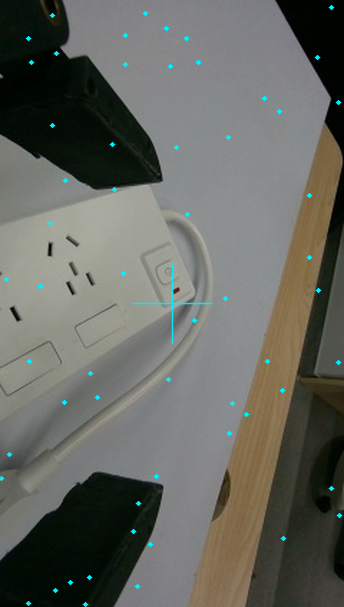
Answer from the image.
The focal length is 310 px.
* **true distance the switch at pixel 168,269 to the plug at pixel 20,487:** 0.143 m
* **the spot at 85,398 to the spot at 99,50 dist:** 0.247 m
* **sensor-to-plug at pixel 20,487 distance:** 0.138 m
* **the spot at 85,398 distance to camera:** 0.194 m
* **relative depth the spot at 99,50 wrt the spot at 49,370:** 0.068 m
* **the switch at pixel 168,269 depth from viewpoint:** 0.210 m
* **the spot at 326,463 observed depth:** 1.483 m
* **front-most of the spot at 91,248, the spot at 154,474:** the spot at 91,248
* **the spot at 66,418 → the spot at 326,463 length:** 1.677 m
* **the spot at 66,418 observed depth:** 0.186 m
